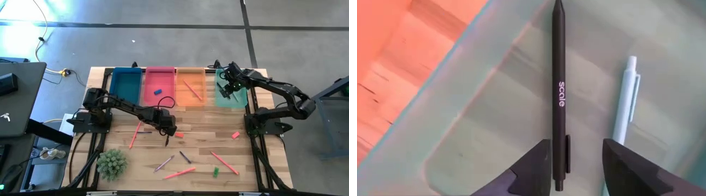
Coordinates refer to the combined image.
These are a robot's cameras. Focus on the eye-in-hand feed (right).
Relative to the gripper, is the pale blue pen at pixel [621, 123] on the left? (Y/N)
N.
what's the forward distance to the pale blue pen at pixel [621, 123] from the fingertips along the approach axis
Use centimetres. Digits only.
7.0
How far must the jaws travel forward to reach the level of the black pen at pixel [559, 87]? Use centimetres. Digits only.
7.3
